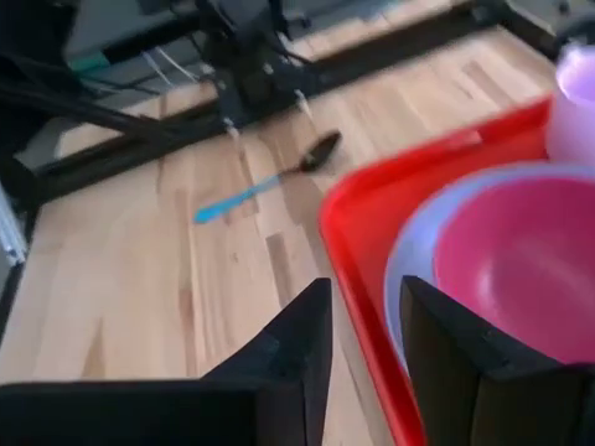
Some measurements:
What's the range from the camera to the spot at pixel (516, 66)? Use centimetres. Return JSON. -> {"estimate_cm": 50.1}
Determine whether the spot at pixel (299, 201) is positioned at a distance of less than 82 cm from the camera. Return JSON. -> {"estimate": true}
distance the spot at pixel (516, 66) and the spot at pixel (436, 341)
Use centimetres. Return JSON. -> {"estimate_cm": 54.8}
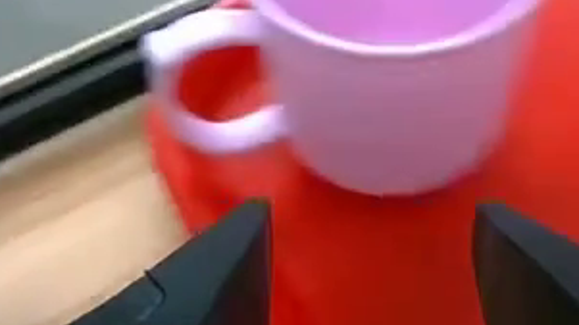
What's the range from the camera to the spot at pixel (393, 83)? Use centimetres. Return JSON. -> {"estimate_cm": 16.2}
Determine whether the spot at pixel (443, 56) is positioned at a distance of less than 10 cm from the camera. Return JSON. -> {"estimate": false}
distance the spot at pixel (393, 83) and the spot at pixel (264, 75)
Use centimetres. Return JSON. -> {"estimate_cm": 11.1}
